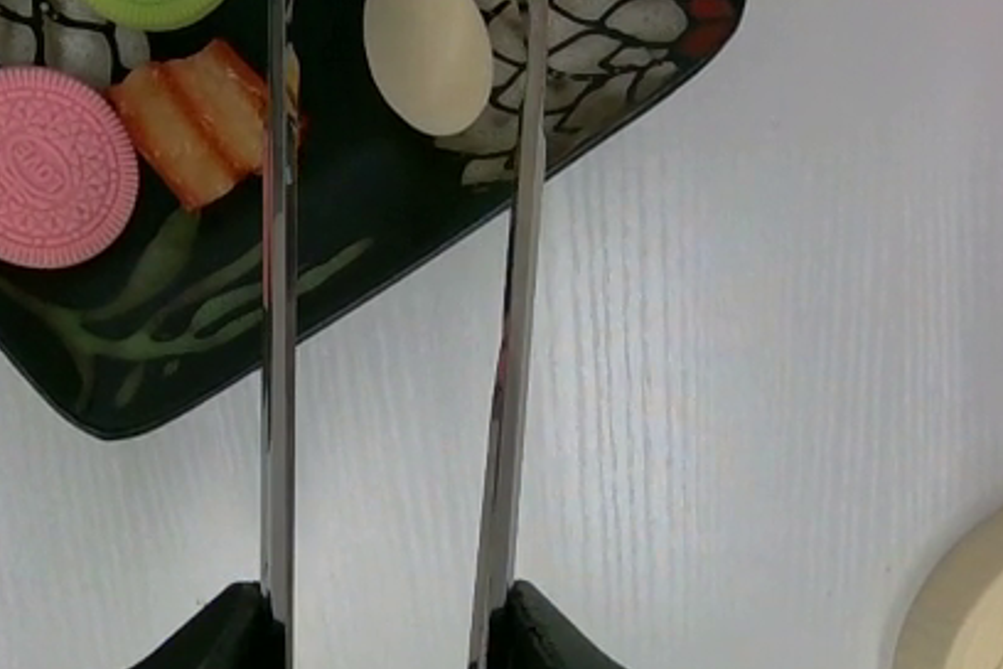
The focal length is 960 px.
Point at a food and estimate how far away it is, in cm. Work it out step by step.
Pixel: (33, 166)
Opposite edges: (35, 67), (35, 269)
Size in the image = 269 − 67 = 202 px
Actual size ≈ 4.4 cm
Distance = focal length × actual size / size in the image = 960 × 4.4 / 202 = 20.9 cm
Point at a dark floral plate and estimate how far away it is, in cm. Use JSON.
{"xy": [126, 345], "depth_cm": 22.7}
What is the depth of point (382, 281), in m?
0.23
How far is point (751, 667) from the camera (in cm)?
30.0
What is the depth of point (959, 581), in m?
0.29
